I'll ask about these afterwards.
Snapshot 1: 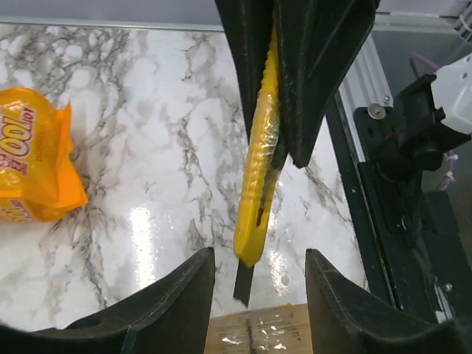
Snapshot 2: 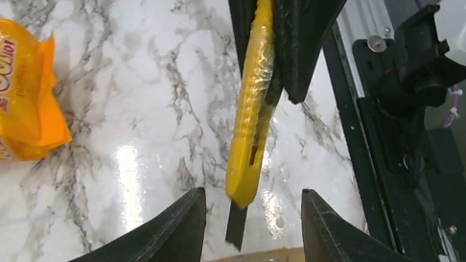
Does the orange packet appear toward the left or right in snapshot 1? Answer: left
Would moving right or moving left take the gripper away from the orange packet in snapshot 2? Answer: right
